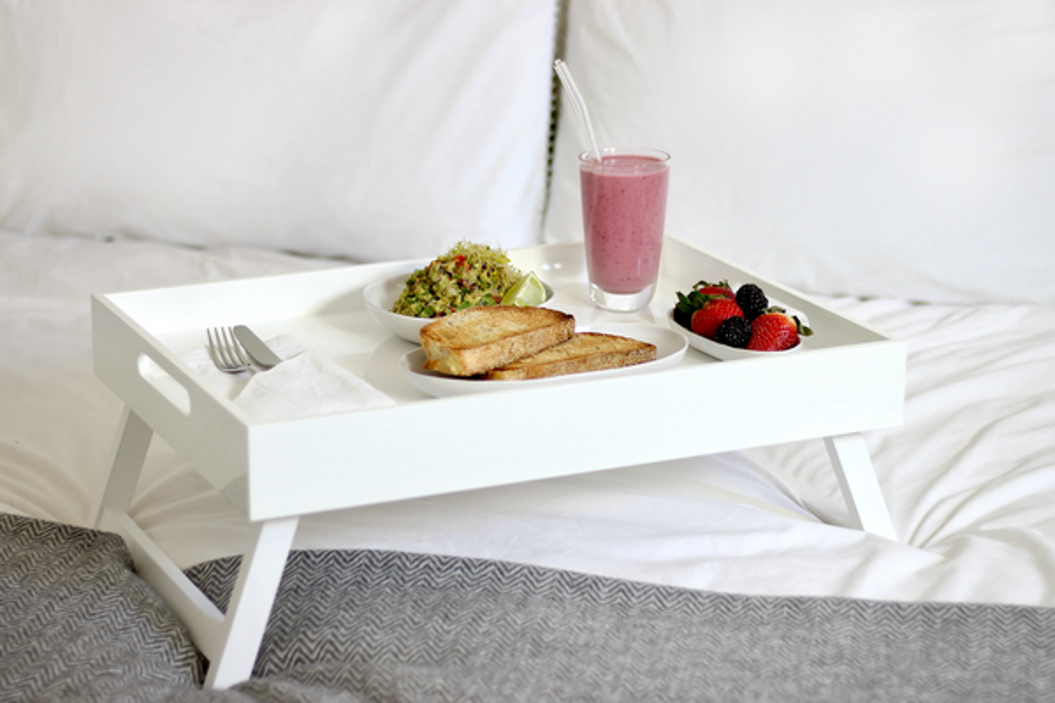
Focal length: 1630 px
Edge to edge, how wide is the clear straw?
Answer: 8 millimetres
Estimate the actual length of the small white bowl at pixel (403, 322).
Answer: 155 millimetres
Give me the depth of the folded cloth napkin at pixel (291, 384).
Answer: 1145 millimetres
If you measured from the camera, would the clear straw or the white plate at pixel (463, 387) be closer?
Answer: the white plate
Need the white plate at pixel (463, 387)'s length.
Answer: 202 millimetres
